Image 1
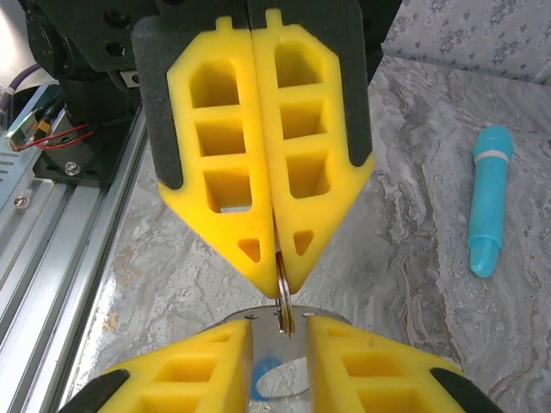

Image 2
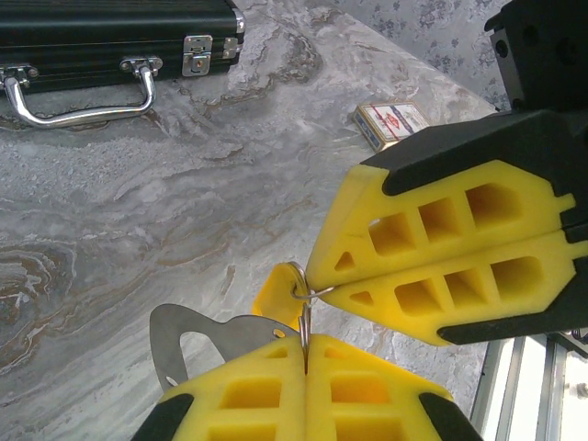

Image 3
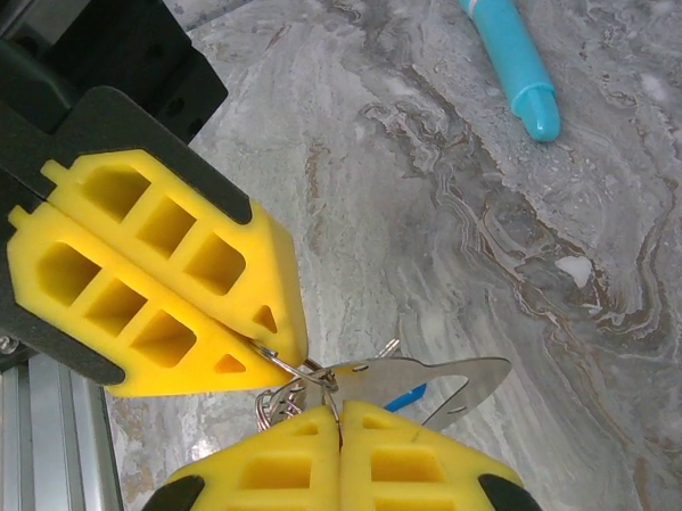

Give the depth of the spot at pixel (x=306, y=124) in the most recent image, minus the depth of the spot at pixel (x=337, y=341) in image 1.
32.3 cm
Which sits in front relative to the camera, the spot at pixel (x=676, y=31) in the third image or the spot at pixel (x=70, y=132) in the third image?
the spot at pixel (x=70, y=132) in the third image
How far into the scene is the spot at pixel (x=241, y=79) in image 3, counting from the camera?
46.6 cm
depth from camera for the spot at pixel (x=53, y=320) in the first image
24.7 cm
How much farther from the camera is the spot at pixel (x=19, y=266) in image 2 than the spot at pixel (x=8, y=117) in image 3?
13.6 cm
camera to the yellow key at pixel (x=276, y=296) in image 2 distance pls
11.7 cm
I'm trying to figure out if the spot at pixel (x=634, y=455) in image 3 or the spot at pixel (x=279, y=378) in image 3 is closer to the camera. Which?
the spot at pixel (x=279, y=378) in image 3
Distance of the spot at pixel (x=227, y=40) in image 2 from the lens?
33.7 cm
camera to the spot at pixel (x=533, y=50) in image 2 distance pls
9.3 cm
